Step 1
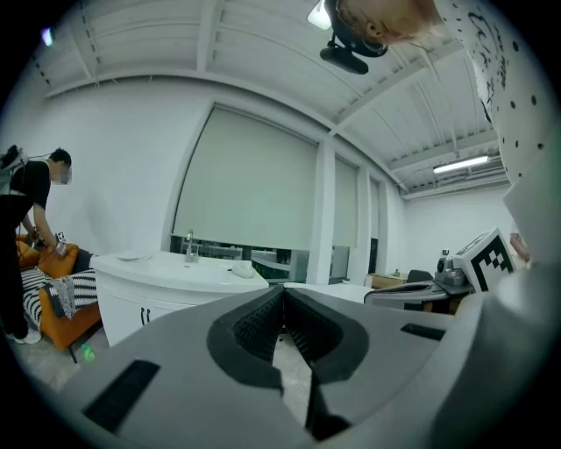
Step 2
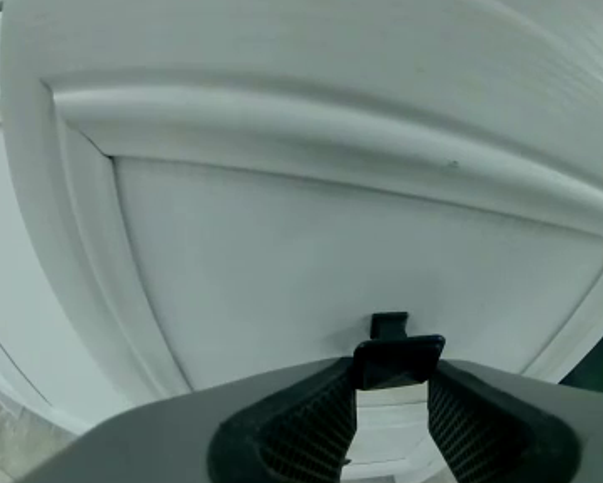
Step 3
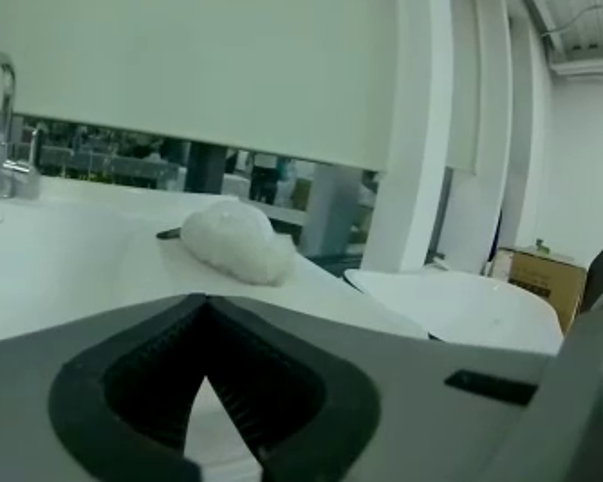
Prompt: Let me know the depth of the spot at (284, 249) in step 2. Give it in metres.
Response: 0.10 m

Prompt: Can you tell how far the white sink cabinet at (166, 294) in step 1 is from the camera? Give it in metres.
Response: 0.48 m

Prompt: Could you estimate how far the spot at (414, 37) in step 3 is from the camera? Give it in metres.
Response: 1.02 m

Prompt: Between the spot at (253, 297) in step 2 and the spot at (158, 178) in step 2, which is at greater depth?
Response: the spot at (253, 297) in step 2

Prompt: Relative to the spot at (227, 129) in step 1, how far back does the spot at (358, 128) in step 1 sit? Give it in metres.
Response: 0.40 m

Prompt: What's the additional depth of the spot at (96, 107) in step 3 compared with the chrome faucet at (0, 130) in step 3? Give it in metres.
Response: 0.24 m

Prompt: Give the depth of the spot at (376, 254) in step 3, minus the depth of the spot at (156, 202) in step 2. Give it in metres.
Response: 1.22 m

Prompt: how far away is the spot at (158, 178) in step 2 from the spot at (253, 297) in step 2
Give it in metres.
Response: 0.06 m

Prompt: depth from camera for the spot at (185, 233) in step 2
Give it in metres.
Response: 0.10 m

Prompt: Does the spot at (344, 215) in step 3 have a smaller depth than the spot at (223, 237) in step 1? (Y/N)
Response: N

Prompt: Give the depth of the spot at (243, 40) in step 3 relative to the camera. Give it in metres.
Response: 0.66 m

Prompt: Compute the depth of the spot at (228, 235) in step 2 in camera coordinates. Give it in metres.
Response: 0.10 m

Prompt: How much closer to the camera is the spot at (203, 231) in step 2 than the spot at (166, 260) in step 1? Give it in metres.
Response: 0.68 m

